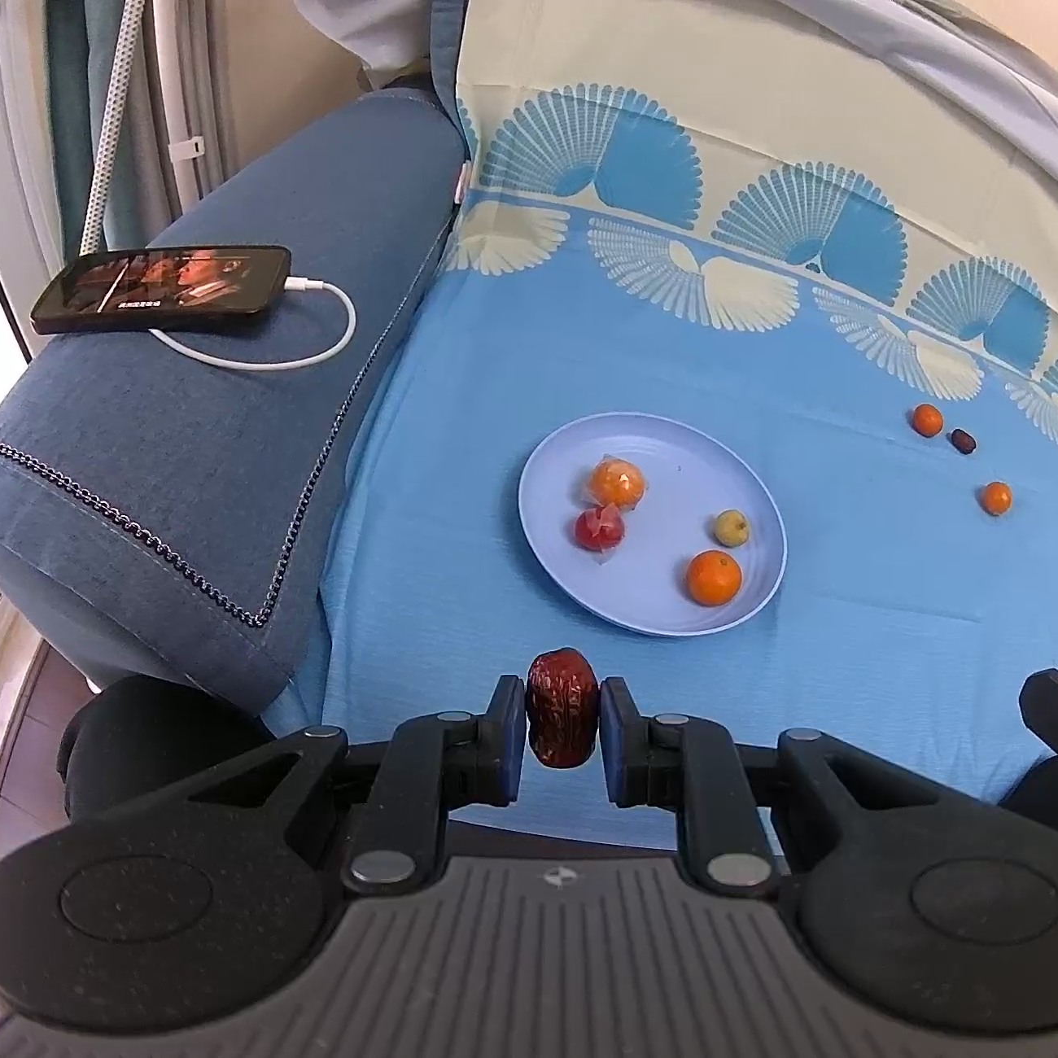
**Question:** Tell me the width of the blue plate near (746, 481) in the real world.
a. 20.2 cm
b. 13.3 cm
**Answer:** a. 20.2 cm

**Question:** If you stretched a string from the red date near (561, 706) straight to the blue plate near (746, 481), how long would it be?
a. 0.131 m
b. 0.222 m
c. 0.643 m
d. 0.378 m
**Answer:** d. 0.378 m

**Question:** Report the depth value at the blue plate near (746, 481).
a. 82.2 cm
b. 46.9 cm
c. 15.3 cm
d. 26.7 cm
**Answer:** b. 46.9 cm

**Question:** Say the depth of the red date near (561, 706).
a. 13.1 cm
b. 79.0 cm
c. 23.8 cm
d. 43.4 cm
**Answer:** a. 13.1 cm

